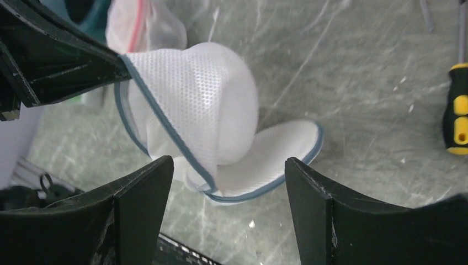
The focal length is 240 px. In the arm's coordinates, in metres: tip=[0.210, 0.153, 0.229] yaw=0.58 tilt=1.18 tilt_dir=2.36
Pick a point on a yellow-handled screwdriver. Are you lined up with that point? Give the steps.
Yellow-handled screwdriver: pixel (455, 115)
Going straight down, the gripper lands at: (304, 181)
Offset right in the picture ≈ 0.172 m
Offset up in the picture ≈ 0.063 m
Picture right, in the arm's axes = (cos(yaw), sin(yaw)) = (cos(0.58), sin(0.58)) = (0.836, 0.548)
Picture up, in the arm's axes = (-sin(yaw), cos(yaw)) = (-0.548, 0.836)
Move = offset right × picture right + offset up × picture up = 0.172 × (0.836, 0.548) + 0.063 × (-0.548, 0.836) = (0.109, 0.147) m
New position = tip + move = (0.210, 0.153) + (0.109, 0.147) = (0.319, 0.300) m
Length of the move = √(0.109² + 0.147²) = 0.183 m
Lined up (within 0.02 m)? 0.183 ≥ 0.02, so no
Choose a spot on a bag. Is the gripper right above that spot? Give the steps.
Bag: pixel (145, 28)
Going straight down, the gripper lands at: (304, 181)
Offset right in the picture ≈ -0.217 m
Offset up in the picture ≈ 0.246 m
Picture right, in the arm's axes = (cos(yaw), sin(yaw)) = (cos(0.58), sin(0.58)) = (0.836, 0.548)
Picture up, in the arm's axes = (-sin(yaw), cos(yaw)) = (-0.548, 0.836)
Move = offset right × picture right + offset up × picture up = -0.217 × (0.836, 0.548) + 0.246 × (-0.548, 0.836) = (-0.316, 0.087) m
New position = tip + move = (0.210, 0.153) + (-0.316, 0.087) = (-0.106, 0.240) m
Length of the move = √((-0.316)² + 0.087²) = 0.328 m
Lined up (within 0.02 m)? 0.328 ≥ 0.02, so no
